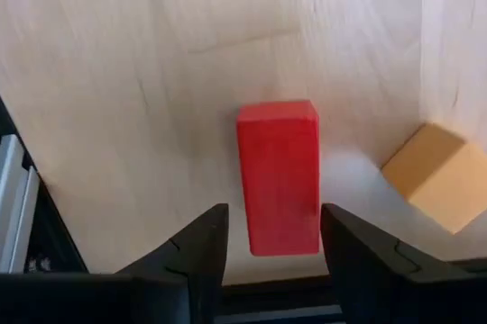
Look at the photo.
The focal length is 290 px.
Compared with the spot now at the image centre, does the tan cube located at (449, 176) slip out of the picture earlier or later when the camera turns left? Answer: Earlier
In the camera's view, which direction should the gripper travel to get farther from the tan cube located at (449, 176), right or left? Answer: Left
